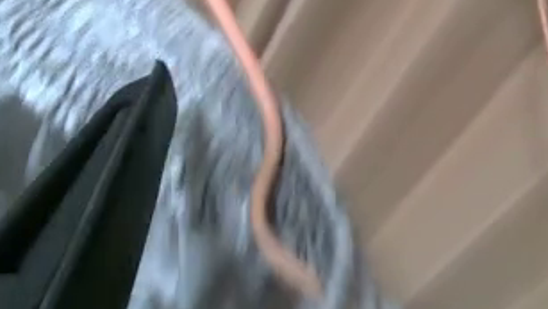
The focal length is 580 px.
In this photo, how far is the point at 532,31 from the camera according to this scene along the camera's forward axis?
58.7 centimetres

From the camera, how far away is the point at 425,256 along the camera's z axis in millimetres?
759

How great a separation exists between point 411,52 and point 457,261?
269 millimetres

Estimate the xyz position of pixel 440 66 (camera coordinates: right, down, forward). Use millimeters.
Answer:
(199, -104, 674)

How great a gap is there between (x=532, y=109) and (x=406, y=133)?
0.18m

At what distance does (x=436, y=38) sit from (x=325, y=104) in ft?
0.68

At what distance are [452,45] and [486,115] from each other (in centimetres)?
9.1

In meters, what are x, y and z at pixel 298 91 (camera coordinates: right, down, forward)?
(0.038, -0.090, 0.840)

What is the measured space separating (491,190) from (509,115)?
9.3 cm

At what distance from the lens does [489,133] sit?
25.86 inches

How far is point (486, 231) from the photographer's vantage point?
0.68 metres

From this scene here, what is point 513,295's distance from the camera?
70.3 cm

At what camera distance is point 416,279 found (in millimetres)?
773

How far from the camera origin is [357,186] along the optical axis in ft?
2.72

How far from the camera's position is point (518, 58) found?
1.997 feet

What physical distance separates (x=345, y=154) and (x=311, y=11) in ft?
0.67

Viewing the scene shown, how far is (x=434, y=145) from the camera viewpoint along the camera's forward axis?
28.61 inches

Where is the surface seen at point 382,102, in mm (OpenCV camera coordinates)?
(143, -67, 744)
